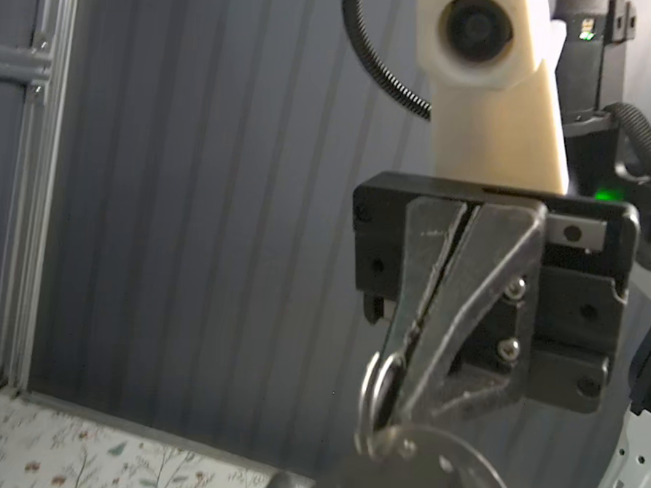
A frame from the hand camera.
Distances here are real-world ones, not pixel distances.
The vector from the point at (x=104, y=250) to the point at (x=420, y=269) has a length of 73 cm.
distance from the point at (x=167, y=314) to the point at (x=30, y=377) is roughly 26 cm
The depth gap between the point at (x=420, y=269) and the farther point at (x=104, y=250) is 64 cm.
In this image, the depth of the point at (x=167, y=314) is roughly 80 cm.
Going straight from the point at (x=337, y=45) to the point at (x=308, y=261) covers 29 cm.
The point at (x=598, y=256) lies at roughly 16 cm from the camera.
